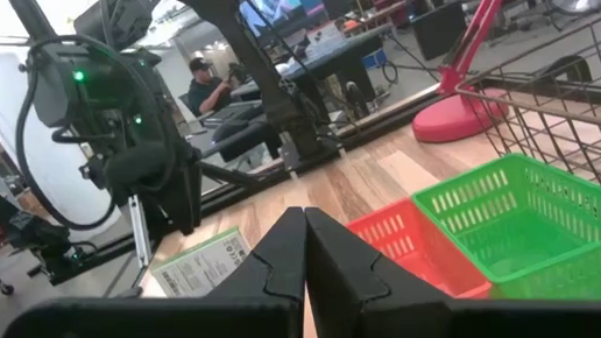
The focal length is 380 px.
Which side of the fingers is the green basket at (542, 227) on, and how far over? Right 23.5 cm
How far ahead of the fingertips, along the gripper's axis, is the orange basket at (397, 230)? 23.5 cm
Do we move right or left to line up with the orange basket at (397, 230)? Right
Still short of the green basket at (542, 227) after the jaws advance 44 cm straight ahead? Nope
